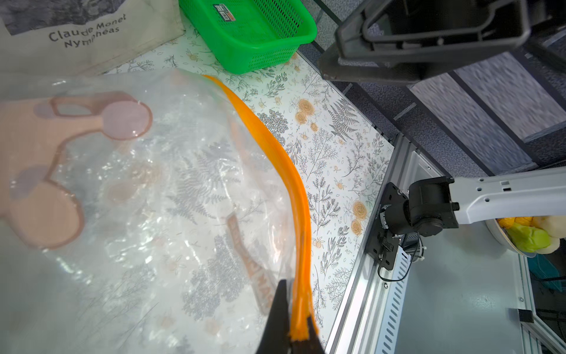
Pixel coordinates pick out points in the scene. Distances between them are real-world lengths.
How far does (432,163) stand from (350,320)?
0.556m

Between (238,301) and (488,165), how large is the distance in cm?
73.9

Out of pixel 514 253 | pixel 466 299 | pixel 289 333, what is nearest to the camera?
pixel 289 333

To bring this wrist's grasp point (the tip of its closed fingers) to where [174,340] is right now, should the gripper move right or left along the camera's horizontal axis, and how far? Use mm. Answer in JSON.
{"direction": "left", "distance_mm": 139}

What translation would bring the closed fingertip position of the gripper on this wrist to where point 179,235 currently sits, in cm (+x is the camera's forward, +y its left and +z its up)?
(19.0, 15.2, -3.0)

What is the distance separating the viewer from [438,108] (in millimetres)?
550

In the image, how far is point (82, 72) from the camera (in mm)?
305

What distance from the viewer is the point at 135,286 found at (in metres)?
0.249

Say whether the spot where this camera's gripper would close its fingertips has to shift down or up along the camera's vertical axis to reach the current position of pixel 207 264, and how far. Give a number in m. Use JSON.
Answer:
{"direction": "down", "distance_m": 0.071}

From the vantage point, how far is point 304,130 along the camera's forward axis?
47.3cm

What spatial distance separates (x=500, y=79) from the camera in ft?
1.485

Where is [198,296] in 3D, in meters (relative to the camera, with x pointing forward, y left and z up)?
(0.272, 0.119, -0.155)

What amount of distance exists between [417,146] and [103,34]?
792 millimetres

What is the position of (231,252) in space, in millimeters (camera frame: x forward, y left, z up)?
(308, 84, -111)

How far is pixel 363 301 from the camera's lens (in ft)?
1.223

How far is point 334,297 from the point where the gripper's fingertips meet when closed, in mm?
308

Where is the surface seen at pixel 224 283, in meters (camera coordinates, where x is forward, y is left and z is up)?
(0.290, 0.090, -0.147)

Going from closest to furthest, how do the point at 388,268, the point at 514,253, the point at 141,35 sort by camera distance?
the point at 141,35 → the point at 388,268 → the point at 514,253

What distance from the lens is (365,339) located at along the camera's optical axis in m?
0.346

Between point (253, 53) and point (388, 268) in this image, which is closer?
point (253, 53)

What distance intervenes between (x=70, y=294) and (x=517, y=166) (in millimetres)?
934

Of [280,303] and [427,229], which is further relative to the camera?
[427,229]

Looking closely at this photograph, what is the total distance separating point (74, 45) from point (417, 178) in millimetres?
771

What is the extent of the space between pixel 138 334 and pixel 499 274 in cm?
86.4

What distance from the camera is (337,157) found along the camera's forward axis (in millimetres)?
484

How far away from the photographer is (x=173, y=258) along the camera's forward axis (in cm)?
27.4

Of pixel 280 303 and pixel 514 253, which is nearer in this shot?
pixel 280 303
